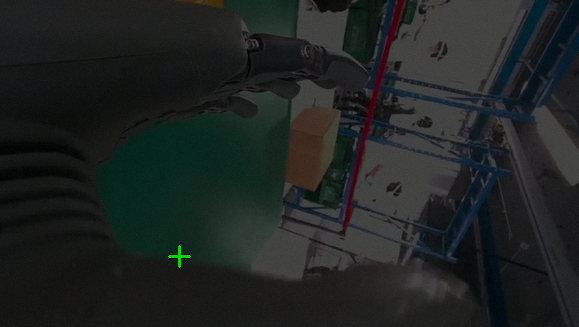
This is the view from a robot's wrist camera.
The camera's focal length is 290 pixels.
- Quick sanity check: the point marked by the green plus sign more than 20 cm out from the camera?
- yes
